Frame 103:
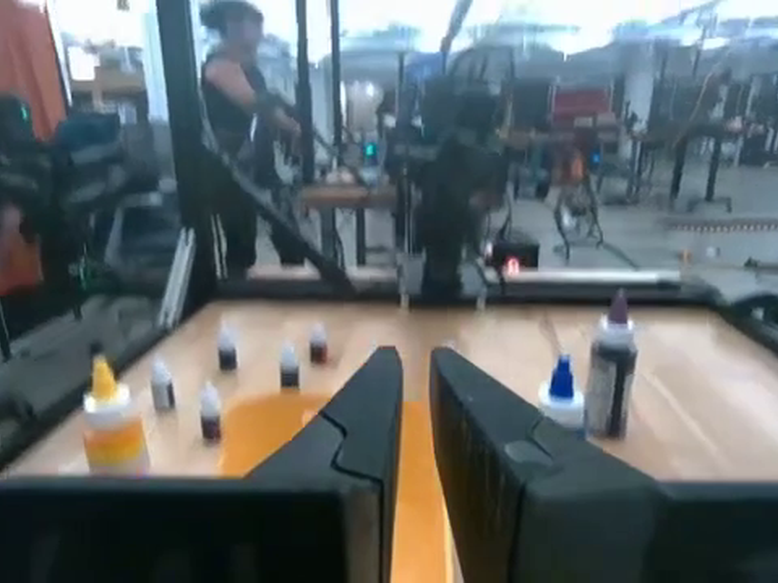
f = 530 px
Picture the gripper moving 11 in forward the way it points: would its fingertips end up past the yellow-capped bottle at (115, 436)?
yep

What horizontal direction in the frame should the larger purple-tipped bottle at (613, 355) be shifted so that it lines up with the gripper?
left

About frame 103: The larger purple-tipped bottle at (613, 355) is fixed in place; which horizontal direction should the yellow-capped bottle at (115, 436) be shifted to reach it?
right

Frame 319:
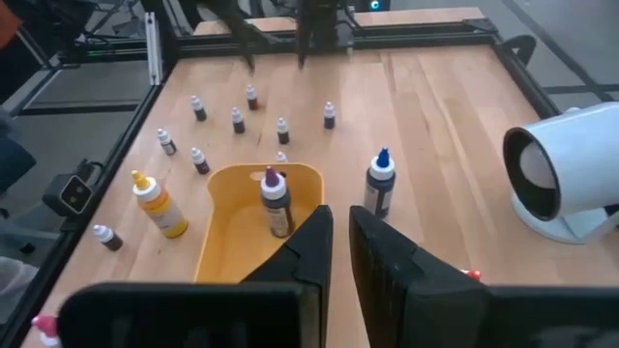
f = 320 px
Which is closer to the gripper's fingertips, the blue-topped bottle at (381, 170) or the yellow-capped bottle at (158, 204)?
blue-topped bottle

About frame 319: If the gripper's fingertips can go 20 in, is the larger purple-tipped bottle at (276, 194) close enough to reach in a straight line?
yep

